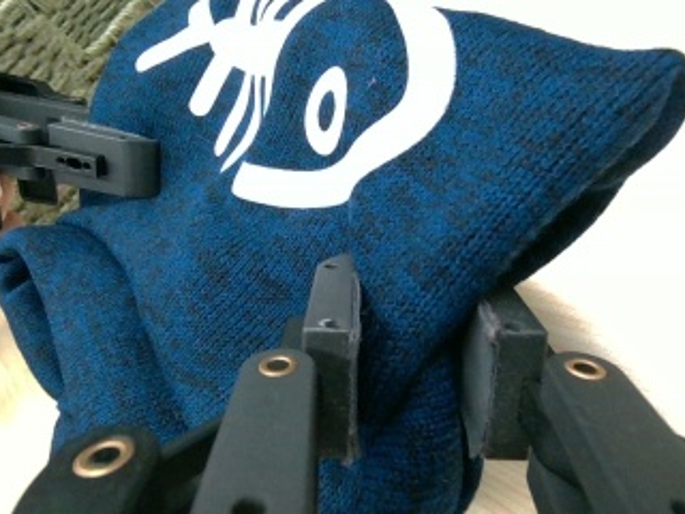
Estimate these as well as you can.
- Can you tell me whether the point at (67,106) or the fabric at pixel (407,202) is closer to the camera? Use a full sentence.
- Measured from the camera, the closer of the point at (67,106) and the fabric at pixel (407,202) is the fabric at pixel (407,202).
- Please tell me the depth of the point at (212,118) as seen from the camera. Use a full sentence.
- Along the camera's viewing axis, the point at (212,118) is 168 mm out.
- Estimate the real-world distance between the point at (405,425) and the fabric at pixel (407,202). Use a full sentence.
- Measured in 3D, the distance from the point at (405,425) to the fabric at pixel (407,202) is 41 mm.
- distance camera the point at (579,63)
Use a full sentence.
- The point at (579,63) has a depth from the camera of 69 mm.
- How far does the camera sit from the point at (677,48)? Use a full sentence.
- Seen from the camera, the point at (677,48) lies at a depth of 185 mm.
